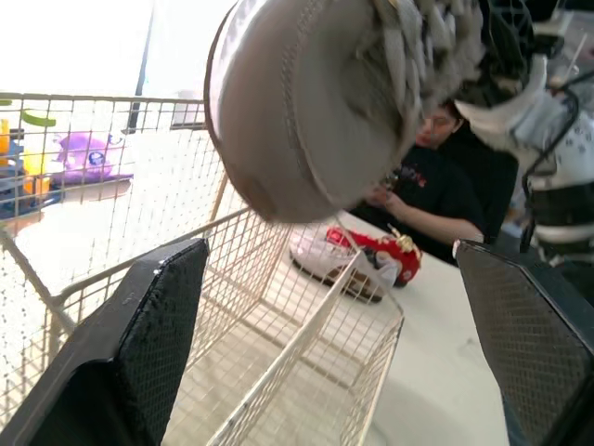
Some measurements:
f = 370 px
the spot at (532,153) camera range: 12.3 inches
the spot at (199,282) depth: 3.7 inches
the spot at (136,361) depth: 2.4 inches
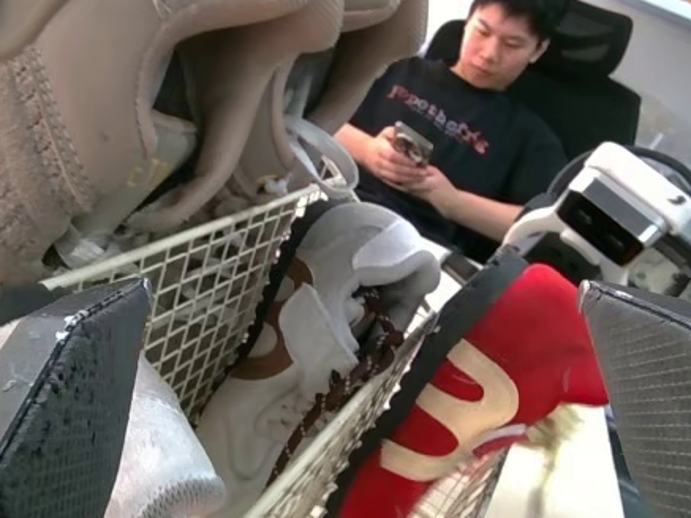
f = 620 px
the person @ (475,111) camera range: 50.8 inches
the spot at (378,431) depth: 10.5 inches
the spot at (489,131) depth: 50.2 inches
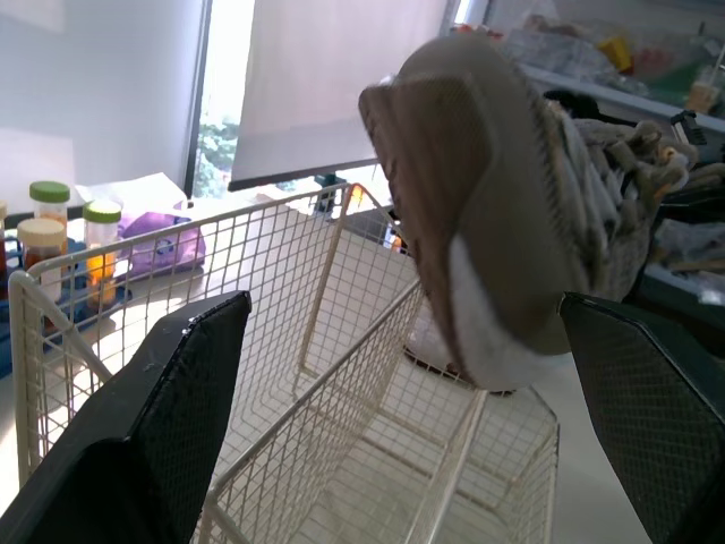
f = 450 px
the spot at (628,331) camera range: 3.0 inches
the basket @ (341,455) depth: 15.2 inches
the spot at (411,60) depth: 4.4 inches
